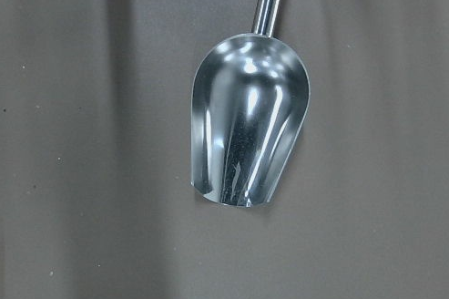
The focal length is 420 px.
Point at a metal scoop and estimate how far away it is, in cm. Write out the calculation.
Pixel: (250, 86)
Endpoints: (198, 69), (304, 69)
Size in pixels = 304 - 198 = 106 px
Physical size: about 8.6 cm
Depth = focal length * physical size / size in pixels = 420 * 8.6 / 106 = 34.1 cm
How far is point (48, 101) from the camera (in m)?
0.388
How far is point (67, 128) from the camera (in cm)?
38.6
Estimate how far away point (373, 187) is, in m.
0.378
